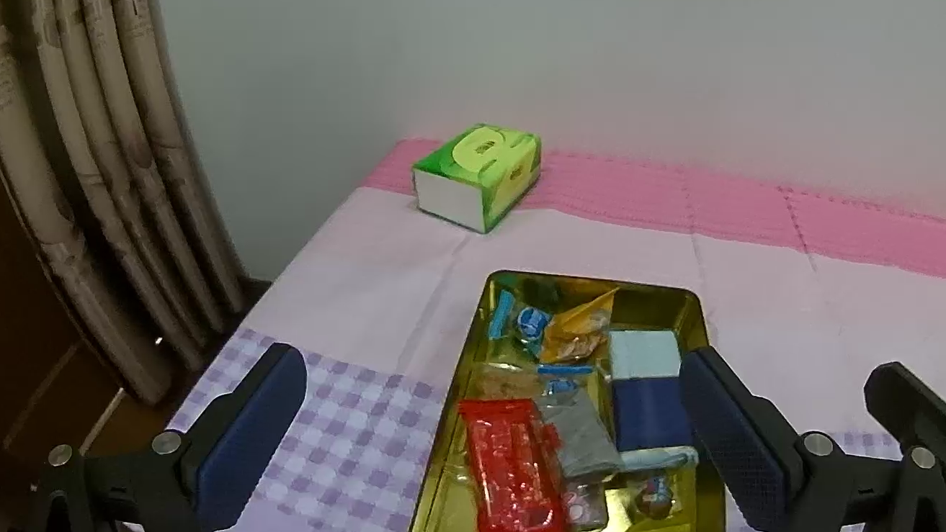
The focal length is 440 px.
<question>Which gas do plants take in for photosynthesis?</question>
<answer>Carbon dioxide</answer>
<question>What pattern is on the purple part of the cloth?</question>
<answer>Purple and white checks</answer>
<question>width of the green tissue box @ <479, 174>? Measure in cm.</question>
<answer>12.5 cm</answer>
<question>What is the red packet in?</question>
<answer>A shiny gold tray</answer>
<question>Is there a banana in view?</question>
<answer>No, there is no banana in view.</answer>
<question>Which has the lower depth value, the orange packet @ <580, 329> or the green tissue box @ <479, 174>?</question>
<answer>the orange packet</answer>
